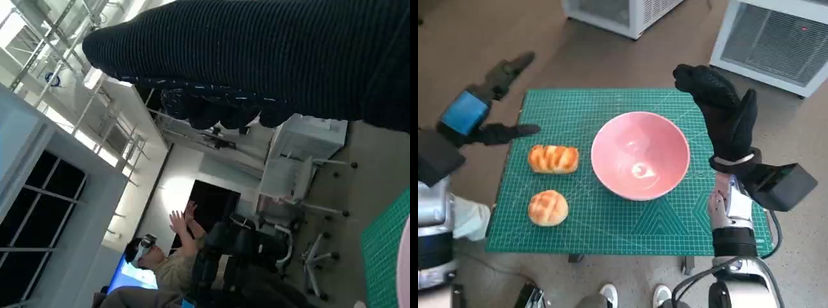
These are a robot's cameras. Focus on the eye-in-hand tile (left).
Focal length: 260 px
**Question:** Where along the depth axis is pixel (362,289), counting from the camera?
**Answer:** Approximately 1.497 m.

